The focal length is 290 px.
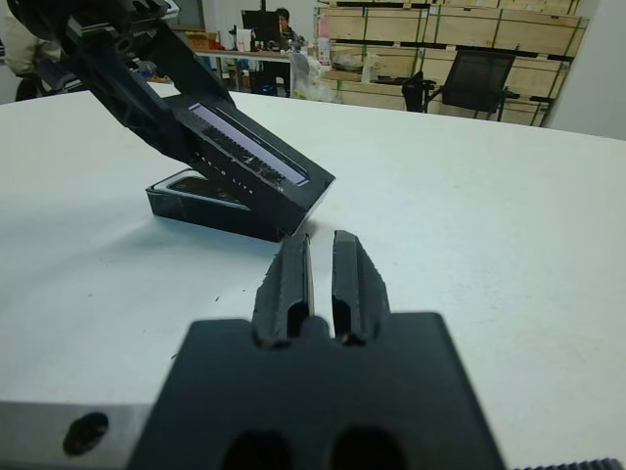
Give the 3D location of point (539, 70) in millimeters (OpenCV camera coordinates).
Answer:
(1534, -1277, 2016)

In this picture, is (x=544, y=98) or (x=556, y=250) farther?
(x=544, y=98)

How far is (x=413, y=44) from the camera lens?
2.251 m

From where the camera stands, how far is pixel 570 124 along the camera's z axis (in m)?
1.962

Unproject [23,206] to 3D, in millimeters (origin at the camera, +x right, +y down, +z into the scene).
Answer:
(-247, -37, 234)

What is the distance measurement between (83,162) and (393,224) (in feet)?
1.128

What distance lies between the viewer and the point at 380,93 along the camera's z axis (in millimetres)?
2496

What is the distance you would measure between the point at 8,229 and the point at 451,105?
245.1 centimetres

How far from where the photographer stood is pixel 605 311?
6.93 inches

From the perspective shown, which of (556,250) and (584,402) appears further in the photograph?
(556,250)

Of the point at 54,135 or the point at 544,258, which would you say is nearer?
the point at 544,258

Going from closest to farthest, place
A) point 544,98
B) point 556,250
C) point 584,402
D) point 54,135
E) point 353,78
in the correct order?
1. point 584,402
2. point 556,250
3. point 54,135
4. point 544,98
5. point 353,78

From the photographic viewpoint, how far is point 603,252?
233 millimetres

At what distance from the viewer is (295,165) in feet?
0.688

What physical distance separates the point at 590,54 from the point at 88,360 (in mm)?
2775

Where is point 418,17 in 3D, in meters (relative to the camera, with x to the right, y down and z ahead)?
(0.715, -1.755, 2.153)

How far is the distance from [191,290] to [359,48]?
2.847m

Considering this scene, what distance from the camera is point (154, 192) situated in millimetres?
223

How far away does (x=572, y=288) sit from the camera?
0.192 m

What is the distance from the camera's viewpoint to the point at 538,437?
0.114 metres

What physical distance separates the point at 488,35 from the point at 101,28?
2.695m

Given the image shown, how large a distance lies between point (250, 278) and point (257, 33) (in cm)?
366.9

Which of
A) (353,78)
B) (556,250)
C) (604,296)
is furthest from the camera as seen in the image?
(353,78)
